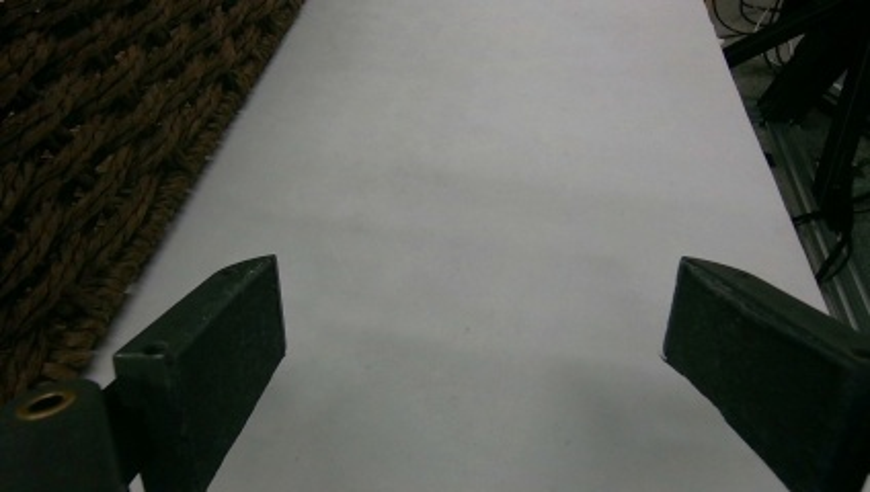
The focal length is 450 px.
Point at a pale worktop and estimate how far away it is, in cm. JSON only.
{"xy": [491, 154], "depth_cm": 15.7}
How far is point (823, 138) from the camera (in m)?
1.097
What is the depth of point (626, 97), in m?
0.177
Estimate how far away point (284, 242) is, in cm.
13.3
